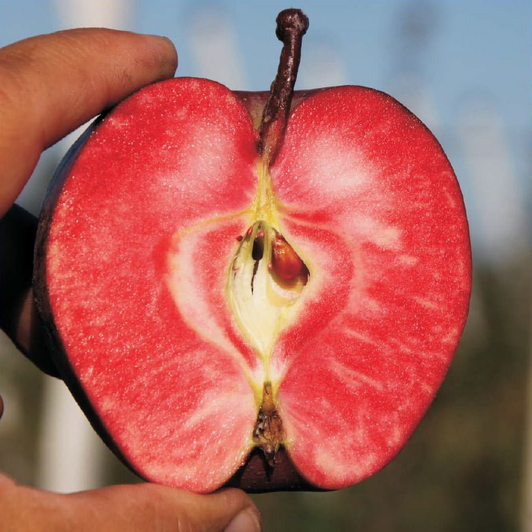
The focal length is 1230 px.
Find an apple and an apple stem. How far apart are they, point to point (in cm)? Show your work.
Apple: pixel (256, 281), depth ≈ 21.3 cm
Apple stem: pixel (282, 84), depth ≈ 20.5 cm
Difference in the image plane ≈ 3.3 cm
Depth difference = 21.3 − 20.5 = 0.8 cm
Straight-line distance = √(difference in the image plane² + depth difference²) = √(3.3² + 0.8²) = 3.4 cm
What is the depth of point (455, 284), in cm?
20.7
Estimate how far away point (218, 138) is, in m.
0.203
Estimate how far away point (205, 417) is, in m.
0.202
